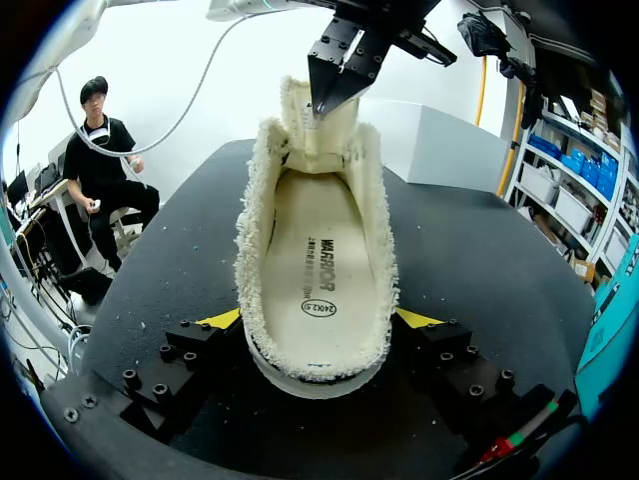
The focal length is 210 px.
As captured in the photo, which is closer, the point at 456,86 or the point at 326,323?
the point at 326,323

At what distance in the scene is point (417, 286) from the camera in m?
0.15

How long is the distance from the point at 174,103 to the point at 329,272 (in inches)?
65.63

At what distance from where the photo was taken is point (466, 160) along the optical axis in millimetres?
326

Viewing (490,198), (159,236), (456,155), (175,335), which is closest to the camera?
(175,335)

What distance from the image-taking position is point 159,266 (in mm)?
142

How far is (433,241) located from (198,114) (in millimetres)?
1595

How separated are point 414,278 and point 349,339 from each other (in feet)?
0.33

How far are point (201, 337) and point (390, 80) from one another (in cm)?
165.4

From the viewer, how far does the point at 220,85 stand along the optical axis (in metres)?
1.02

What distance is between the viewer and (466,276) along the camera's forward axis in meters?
0.16

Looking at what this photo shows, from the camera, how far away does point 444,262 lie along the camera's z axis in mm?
174

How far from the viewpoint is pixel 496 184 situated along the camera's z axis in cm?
37.9

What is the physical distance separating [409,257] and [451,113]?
1.77m

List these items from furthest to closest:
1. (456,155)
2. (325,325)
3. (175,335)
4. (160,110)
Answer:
(160,110)
(456,155)
(325,325)
(175,335)

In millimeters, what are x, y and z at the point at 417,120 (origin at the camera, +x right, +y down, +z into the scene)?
(157, -189, 278)

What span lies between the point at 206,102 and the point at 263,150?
4.976 feet

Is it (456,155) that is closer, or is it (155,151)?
(456,155)

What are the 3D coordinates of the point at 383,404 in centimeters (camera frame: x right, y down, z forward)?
(3.2, 8.6, 8.0)

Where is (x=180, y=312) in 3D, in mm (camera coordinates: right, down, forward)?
(-94, 50, 112)

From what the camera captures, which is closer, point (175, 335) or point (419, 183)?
point (175, 335)

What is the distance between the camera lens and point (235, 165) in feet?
1.18

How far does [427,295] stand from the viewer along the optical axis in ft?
0.46
